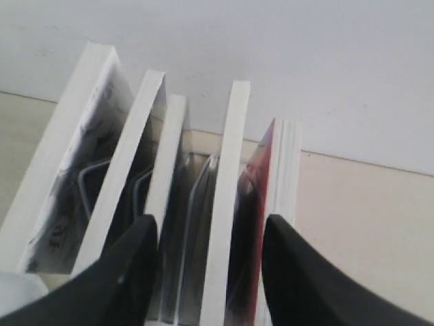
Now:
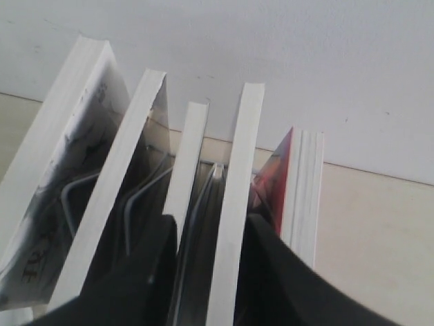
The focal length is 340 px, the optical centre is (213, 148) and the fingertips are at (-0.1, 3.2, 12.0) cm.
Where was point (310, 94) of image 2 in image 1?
[293, 89]
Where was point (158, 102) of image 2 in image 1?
[159, 100]
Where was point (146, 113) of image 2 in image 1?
[148, 110]
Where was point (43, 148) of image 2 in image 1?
[62, 138]
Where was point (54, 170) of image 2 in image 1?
[72, 156]
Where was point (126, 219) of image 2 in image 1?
[135, 196]
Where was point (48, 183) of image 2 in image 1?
[68, 166]
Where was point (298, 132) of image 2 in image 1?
[279, 123]
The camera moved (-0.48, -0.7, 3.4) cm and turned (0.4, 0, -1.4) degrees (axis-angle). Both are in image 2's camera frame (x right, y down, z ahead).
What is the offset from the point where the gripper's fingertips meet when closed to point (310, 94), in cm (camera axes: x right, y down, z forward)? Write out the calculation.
Same point in image 1: (293, 89)
Lens distortion: small
Corrected for the turn = (293, 89) rotated by (-0.4, 0, 1.4) degrees = (294, 93)
Parallax in x = 294 - 310 = -16 px
Pixels from centre = 294 - 213 = 81 px
Depth = (focal length * move right - pixels from centre * move ahead) / parallax = (340 * (-0.48) - 81 * 3.4) / (-16) = (-163.2 - 275.4) / (-16) = -438.6 / (-16) = 27.4 cm
Right of the camera = (x - centre x) * depth / focal length = (310 - 213) * 27.4 / 340 = 7.8 cm
Down from the camera = (y - centre y) * depth / focal length = (94 - 148) * 27.4 / 340 = -4.4 cm
Offset = (right, down, depth) - fingertips = (7.8, -4.4, 27.4) - (-0.1, 3.2, 12.0) = (7.9, -7.6, 15.4) cm
Between the fingers? no
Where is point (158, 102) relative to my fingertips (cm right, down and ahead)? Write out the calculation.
Same point in image 1: (159, 100)
Lens distortion: small
Corrected for the turn = (159, 100) rotated by (-0.4, 0, 1.4) degrees = (160, 101)
Parallax in x = 160 - 158 = 2 px, too small to triangulate
Estimated depth: about 19.9 cm
Right of the camera = (x - centre x) * depth / focal length = (158 - 213) * 19.9 / 340 = -3.2 cm
Down from the camera = (y - centre y) * depth / focal length = (102 - 148) * 19.9 / 340 = -2.7 cm
Offset = (right, down, depth) - fingertips = (-3.2, -2.7, 19.9) - (-0.1, 3.2, 12.0) = (-3.1, -5.9, 7.9) cm
Between the fingers? no
